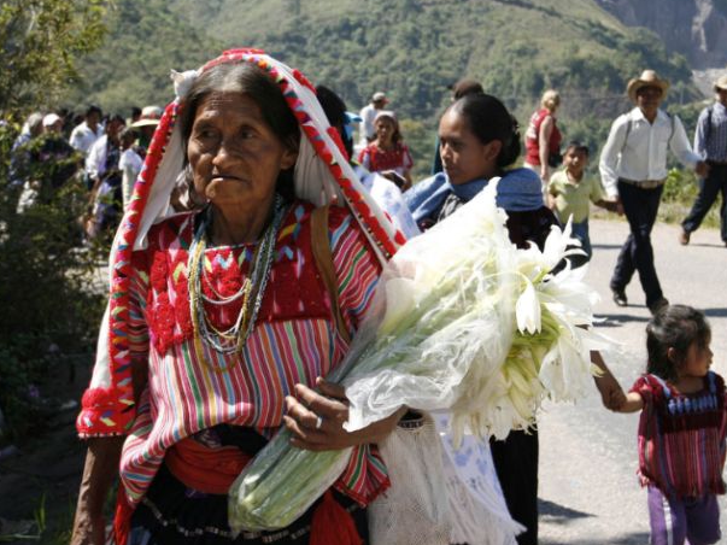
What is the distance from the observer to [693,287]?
11010 millimetres

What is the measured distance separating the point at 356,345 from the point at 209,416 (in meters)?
0.39

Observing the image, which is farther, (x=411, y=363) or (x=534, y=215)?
(x=534, y=215)

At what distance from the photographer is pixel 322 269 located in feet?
8.64

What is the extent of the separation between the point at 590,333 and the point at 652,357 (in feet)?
5.75

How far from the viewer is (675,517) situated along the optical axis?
13.3ft

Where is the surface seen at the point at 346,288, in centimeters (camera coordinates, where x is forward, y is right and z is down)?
(265, -4, 4)

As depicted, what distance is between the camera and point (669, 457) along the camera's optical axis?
4075 millimetres

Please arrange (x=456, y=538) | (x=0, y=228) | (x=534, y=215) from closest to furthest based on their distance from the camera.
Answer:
1. (x=456, y=538)
2. (x=534, y=215)
3. (x=0, y=228)

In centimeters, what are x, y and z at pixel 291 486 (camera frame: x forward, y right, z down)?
(252, -17, 50)

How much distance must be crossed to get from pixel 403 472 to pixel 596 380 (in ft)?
3.89

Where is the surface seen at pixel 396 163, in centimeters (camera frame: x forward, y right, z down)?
(1221, 37, -124)

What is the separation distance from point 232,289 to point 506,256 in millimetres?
672

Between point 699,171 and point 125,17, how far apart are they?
57578 mm

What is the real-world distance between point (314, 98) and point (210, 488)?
1013mm

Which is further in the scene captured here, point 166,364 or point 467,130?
point 467,130

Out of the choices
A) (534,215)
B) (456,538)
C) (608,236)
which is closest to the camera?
(456,538)

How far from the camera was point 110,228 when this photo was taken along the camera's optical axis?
770 centimetres

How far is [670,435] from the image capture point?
4.09 m

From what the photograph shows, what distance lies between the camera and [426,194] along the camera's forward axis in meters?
4.30

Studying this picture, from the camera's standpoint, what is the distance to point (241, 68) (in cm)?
266

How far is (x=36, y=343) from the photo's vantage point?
7.17m

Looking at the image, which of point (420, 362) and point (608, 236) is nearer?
point (420, 362)
